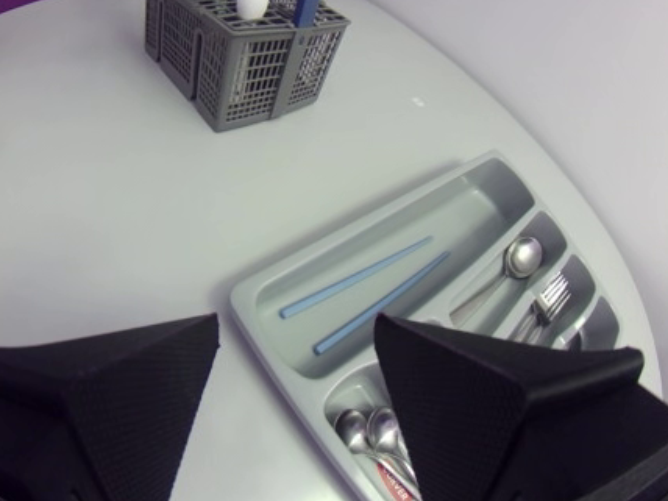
**Of the spot at (x=440, y=133) and the fork at (x=550, y=294), which has the smaller depth? Answer in a sentence.**
Looking at the spot at (x=440, y=133) and the fork at (x=550, y=294), what sits nearer the lens is the fork at (x=550, y=294).

**At what distance from the camera does the spot at (x=138, y=295) appear, in inches? Answer in a sentence.**
From the lens, the spot at (x=138, y=295) is about 9.0 inches away.

**Looking at this photo, would you say the spot at (x=601, y=300) is nearer to the camera than the spot at (x=342, y=348)?**
Nope

**Tell me which of the spot at (x=490, y=456) and the spot at (x=191, y=25) is more distant from the lens. Answer in a sentence.**
Checking the spot at (x=490, y=456) against the spot at (x=191, y=25), the farther from the camera turns out to be the spot at (x=191, y=25).

**How far back from the lens is the spot at (x=141, y=306), in inches? Answer in a sentence.**
Relative to the camera, the spot at (x=141, y=306) sits at a depth of 8.9 inches.

**Any idea how far the fork at (x=550, y=294) is from the spot at (x=191, y=25), in inches? Answer in a sentence.**
A string stretched from the fork at (x=550, y=294) to the spot at (x=191, y=25) would measure 19.0 inches.

**dist the spot at (x=440, y=133) to the spot at (x=138, y=295), in inches? Answer in a sentence.**
The straight-line distance between the spot at (x=440, y=133) and the spot at (x=138, y=295) is 17.2 inches.

